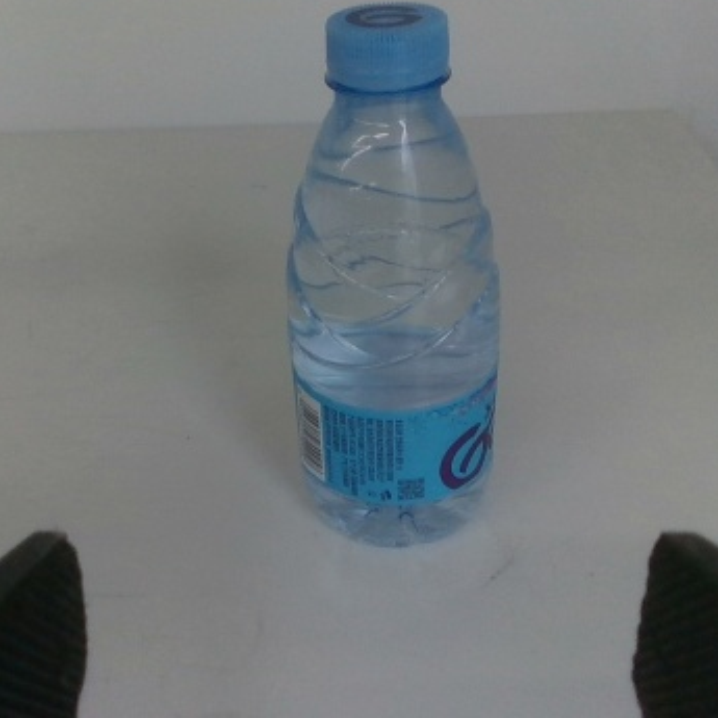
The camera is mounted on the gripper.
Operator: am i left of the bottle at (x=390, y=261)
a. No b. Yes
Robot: b
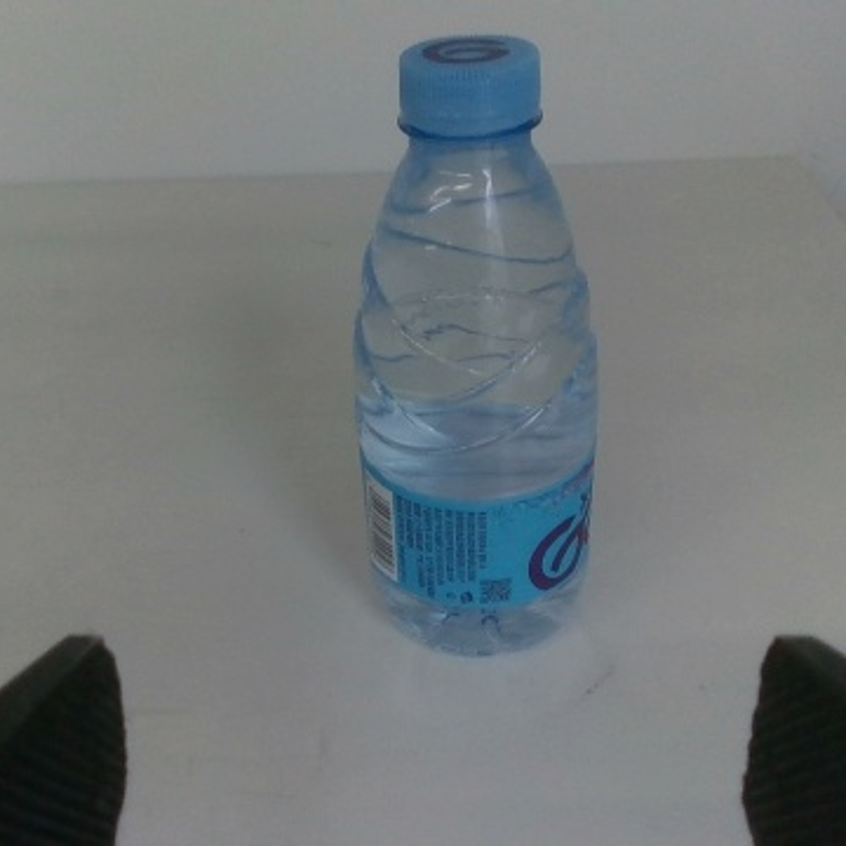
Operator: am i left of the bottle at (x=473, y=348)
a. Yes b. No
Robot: a
